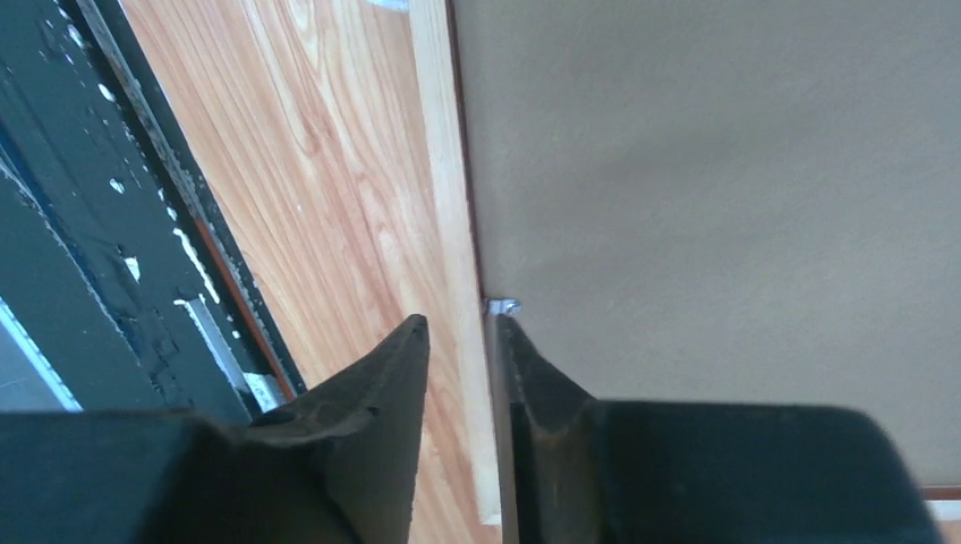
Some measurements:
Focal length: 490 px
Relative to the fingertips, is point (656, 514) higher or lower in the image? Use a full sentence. Point (656, 514) is lower in the image.
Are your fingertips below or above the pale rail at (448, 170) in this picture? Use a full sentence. In the picture, the fingertips are below the pale rail at (448, 170).
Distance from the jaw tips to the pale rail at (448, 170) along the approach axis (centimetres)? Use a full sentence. Along the gripper's pointing direction, the pale rail at (448, 170) lies ahead of the fingertips by 9.2 centimetres.
